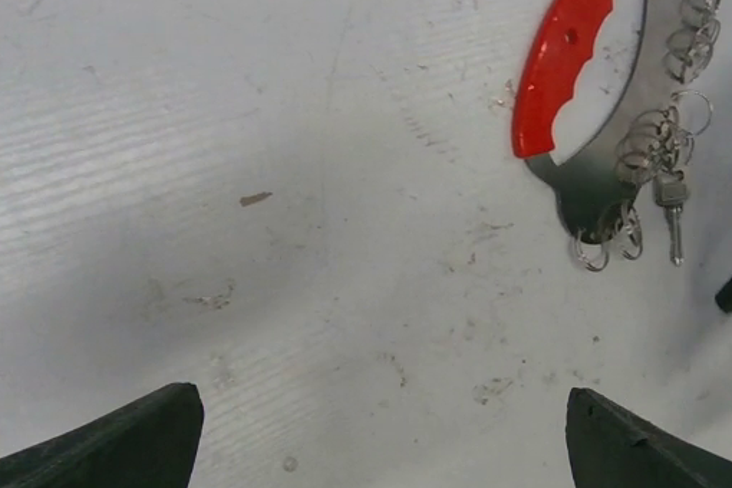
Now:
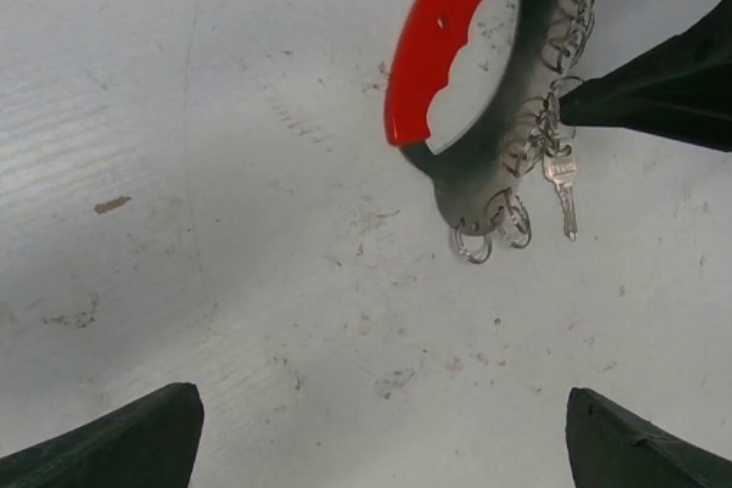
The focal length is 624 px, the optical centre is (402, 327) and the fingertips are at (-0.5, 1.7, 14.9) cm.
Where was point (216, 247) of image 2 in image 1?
[341, 245]
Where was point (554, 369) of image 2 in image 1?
[647, 393]
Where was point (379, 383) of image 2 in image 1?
[478, 389]
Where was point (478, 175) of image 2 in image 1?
[598, 185]
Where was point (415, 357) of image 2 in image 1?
[513, 367]
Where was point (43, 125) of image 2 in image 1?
[205, 123]
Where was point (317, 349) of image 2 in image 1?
[424, 350]
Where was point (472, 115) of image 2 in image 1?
[592, 130]
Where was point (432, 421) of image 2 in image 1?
[524, 431]
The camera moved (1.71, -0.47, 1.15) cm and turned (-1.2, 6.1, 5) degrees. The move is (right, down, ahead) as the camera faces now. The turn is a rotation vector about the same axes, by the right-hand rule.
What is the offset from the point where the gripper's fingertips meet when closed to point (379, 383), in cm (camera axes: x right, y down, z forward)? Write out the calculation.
In image 1: (478, 389)
Lens distortion: small
With the camera's turn undone = (478, 389) rotated by (1.2, -6.1, -5) degrees = (416, 372)
Parallax in x = 416 - 379 = 37 px
Pixels from centre = 416 - 402 = 14 px
Depth = (focal length · move right - pixels from centre · move ahead) / parallax = (624 · 1.71 - 14 · 1.15) / 37 = (1067.04 - 16.1) / 37 = 1050.94 / 37 = 28.4 cm
Right of the camera = (x - centre x) · depth / focal length = (379 - 402) · 28.4 / 624 = -1.0 cm
Down from the camera = (y - centre y) · depth / focal length = (383 - 327) · 28.4 / 624 = 2.5 cm
From the fingertips = (right, down, depth) - fingertips = (-1.0, 2.5, 28.4) - (-0.5, 1.7, 14.9) = (-0.5, 0.8, 13.5) cm
Between the fingers? no
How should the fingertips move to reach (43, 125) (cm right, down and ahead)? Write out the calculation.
In image 1: (205, 123)
Lens distortion: small
With the camera's turn undone = (205, 123) rotated by (1.2, -6.1, -5) degrees = (109, 121)
Parallax in x = 109 - 43 = 66 px
Pixels from centre = 109 - 402 = -293 px
Depth = (focal length · move right - pixels from centre · move ahead) / parallax = (624 · 1.71 - (-293) · 1.15) / 66 = (1067.04 - (-336.95)) / 66 = 1403.99 / 66 = 21.3 cm
Right of the camera ≈ -12.4 cm
Down from the camera ≈ -7.0 cm
From the fingertips = (right, down, depth) - fingertips = (-12.4, -7.0, 21.3) - (-0.5, 1.7, 14.9) = (-11.9, -8.7, 6.4) cm
Between the fingers? no
